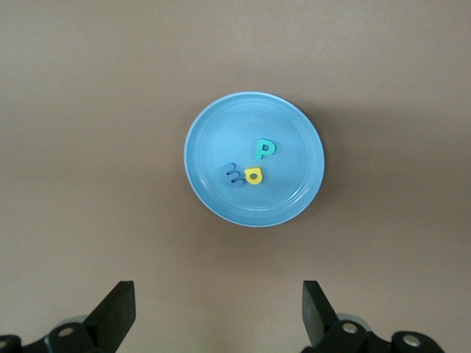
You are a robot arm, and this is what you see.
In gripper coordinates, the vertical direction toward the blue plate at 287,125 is up.
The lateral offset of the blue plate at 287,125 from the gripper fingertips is 8 cm right.
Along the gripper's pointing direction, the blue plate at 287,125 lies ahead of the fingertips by 23 cm.
